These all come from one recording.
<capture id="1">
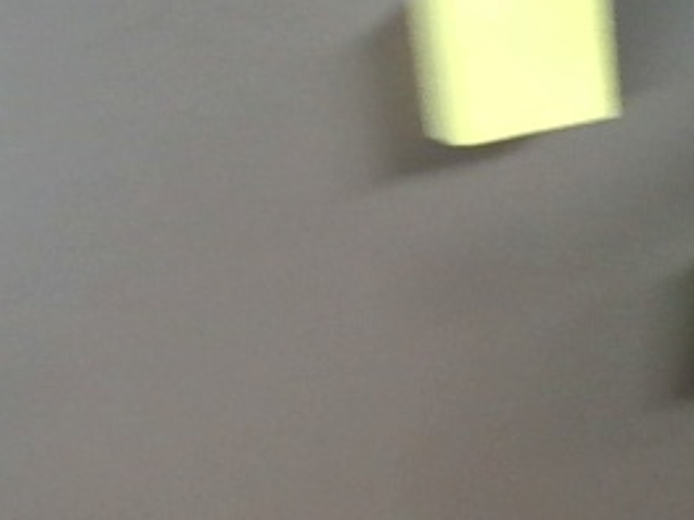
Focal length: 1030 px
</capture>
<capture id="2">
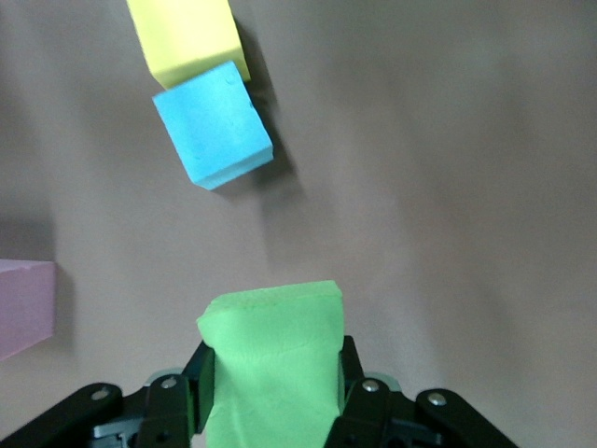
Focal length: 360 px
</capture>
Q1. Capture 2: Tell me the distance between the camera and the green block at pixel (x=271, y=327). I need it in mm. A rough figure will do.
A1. Around 137mm.

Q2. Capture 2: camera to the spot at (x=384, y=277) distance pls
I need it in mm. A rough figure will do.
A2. Somewhere near 303mm.

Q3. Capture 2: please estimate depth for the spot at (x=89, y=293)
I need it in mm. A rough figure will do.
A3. Somewhere near 292mm.

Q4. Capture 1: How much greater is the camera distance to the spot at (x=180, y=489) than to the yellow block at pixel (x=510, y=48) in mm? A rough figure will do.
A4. 92mm farther.

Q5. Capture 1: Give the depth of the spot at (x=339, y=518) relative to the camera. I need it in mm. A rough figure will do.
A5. Maybe 505mm.

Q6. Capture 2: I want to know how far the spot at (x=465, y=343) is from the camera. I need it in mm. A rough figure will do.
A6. The depth is 307mm.

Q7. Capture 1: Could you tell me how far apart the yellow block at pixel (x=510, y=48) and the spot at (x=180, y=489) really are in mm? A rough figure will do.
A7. 257mm or so.

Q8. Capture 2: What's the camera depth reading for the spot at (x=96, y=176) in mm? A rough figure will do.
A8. About 289mm.

